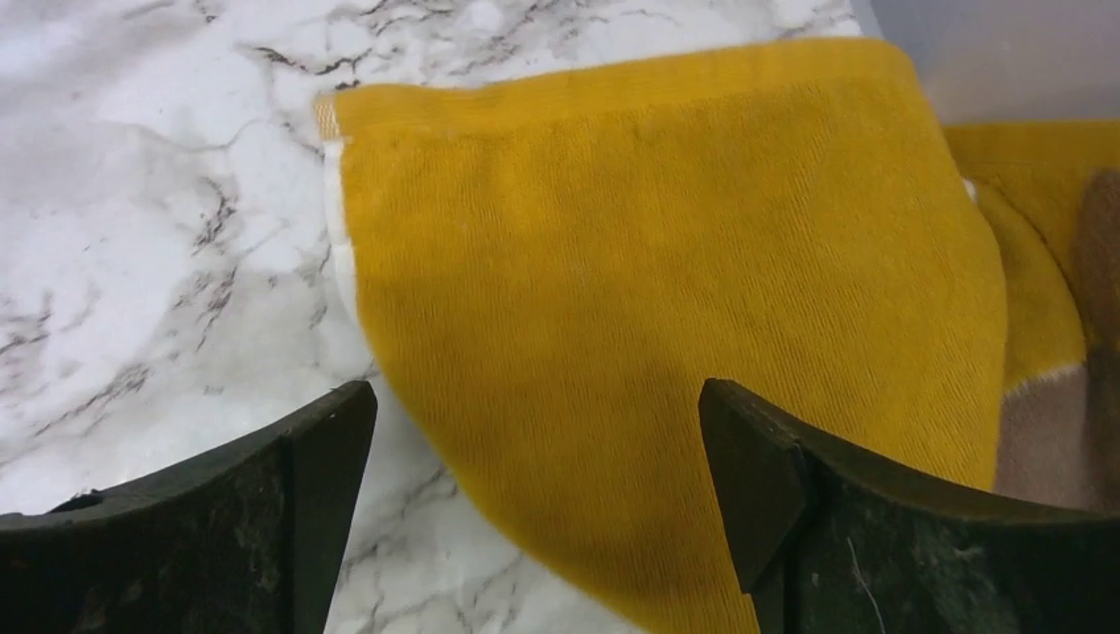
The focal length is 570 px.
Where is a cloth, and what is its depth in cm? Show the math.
Position in the image: (639, 227)
Edge pixels: (387, 378), (1076, 304)
Size in pixels = √((1076 − 387)² + (378 − 304)²) = 693 px
Physical size ≈ 21.8 cm
Distance from the camera = focal length × physical size / size in pixels = 570 × 21.8 / 693 = 17.9 cm
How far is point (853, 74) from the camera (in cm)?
18.4
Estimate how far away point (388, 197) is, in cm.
16.1
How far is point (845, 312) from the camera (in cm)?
16.9
